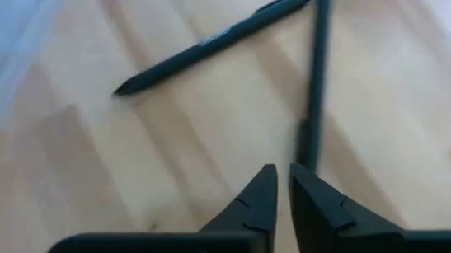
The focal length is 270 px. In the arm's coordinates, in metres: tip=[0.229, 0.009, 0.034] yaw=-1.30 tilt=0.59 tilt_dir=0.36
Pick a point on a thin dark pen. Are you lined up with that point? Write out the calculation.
Thin dark pen: at (308, 145)
Where the gripper would land: (285, 183)
Error right in the image ~ 0.014 m
Error up in the image ~ 0.021 m
Image right, in the arm's axes = (cos(yaw), sin(yaw)) = (cos(-1.30), sin(-1.30)) = (0.267, -0.964)
Image up, in the arm's axes = (-sin(yaw), cos(yaw)) = (0.964, 0.267)
Move = error right * image right + error up * image up = 0.014 * (0.267, -0.964) + 0.021 * (0.964, 0.267) = (0.024, -0.008) m
Goal = tip + move = (0.229, 0.009) + (0.024, -0.008) = (0.253, 0.001) m
Distance to move = sqrt(0.024**2 + (-0.008)**2) = 0.025 m
Lined up (within 0.02 m)? 0.025 >= 0.02, so no
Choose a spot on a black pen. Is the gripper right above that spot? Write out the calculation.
Black pen: at (292, 2)
Where the gripper would land: (285, 183)
Error right in the image ~ 0.007 m
Error up in the image ~ 0.117 m
Image right, in the arm's axes = (cos(yaw), sin(yaw)) = (cos(-1.30), sin(-1.30)) = (0.267, -0.964)
Image up, in the arm's axes = (-sin(yaw), cos(yaw)) = (0.964, 0.267)
Move = error right * image right + error up * image up = 0.007 * (0.267, -0.964) + 0.117 * (0.964, 0.267) = (0.115, 0.024) m
Goal = tip + move = (0.229, 0.009) + (0.115, 0.024) = (0.344, 0.033) m
Distance to move = sqrt(0.115**2 + 0.024**2) = 0.117 m
Lined up (within 0.02 m)? 0.117 >= 0.02, so no
